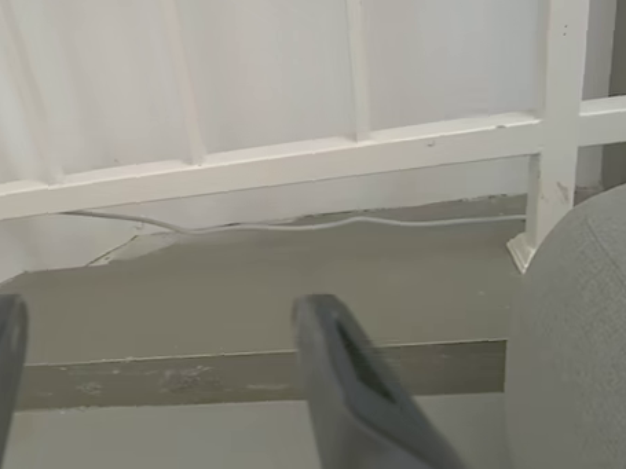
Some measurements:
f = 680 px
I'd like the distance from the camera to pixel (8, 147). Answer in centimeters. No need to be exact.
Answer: ~97 centimeters.
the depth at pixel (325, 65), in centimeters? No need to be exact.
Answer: ~86 centimeters.
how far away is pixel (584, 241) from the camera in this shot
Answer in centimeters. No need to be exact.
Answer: ~49 centimeters.
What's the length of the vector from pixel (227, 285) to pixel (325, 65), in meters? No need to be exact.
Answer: ~0.31 meters.
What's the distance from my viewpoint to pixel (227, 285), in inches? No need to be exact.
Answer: ~37 inches.
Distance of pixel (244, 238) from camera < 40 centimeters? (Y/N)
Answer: N.
